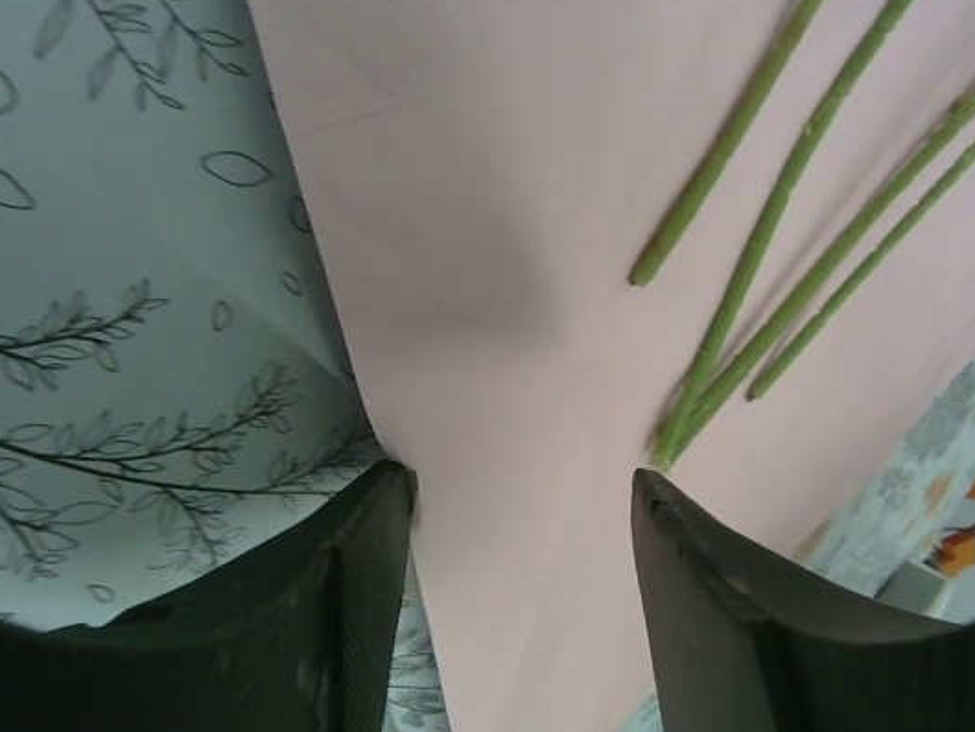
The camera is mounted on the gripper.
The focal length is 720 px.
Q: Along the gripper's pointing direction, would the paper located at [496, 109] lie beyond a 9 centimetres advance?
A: nope
